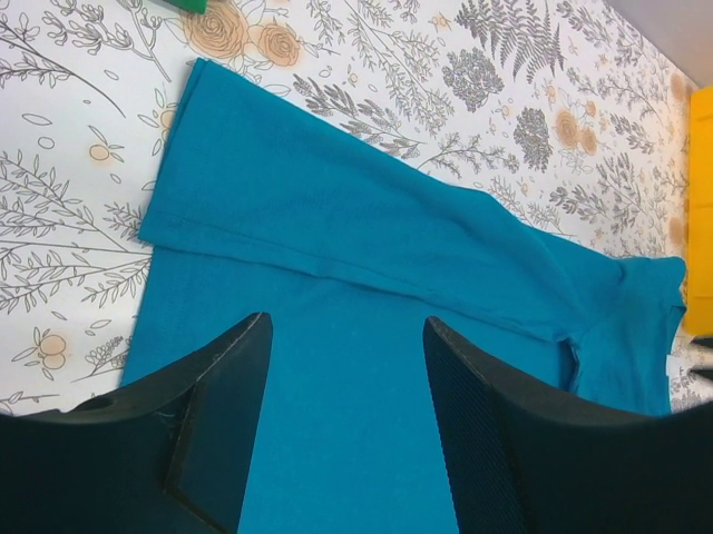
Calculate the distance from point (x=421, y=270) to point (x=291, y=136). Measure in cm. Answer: About 13.5 cm apart.
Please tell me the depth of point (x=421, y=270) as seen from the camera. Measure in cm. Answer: That's 32.6 cm.
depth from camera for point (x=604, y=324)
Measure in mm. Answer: That's 454 mm.
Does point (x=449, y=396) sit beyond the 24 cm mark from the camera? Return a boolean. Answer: false
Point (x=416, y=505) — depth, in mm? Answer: 316 mm, roughly.
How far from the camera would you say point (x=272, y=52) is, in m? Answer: Somewhere near 0.272 m.
